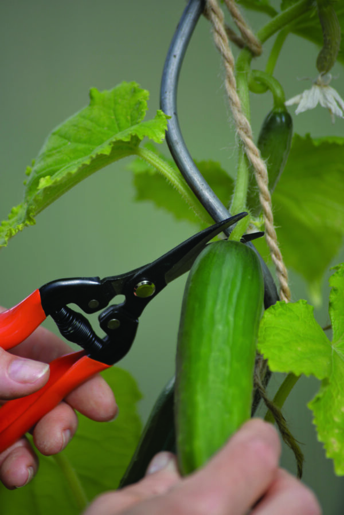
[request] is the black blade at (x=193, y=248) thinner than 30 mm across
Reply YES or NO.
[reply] YES
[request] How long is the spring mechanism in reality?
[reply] 37 mm
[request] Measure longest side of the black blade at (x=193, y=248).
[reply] 63 mm
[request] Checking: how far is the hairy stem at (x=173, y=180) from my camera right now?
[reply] 414 mm
